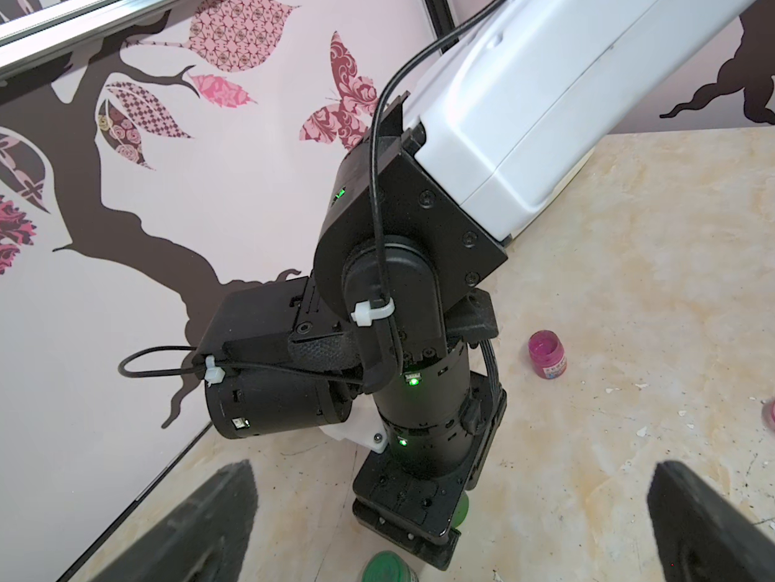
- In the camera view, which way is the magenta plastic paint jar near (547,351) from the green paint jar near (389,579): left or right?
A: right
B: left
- A
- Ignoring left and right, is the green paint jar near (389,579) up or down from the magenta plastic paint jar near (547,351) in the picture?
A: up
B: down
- B
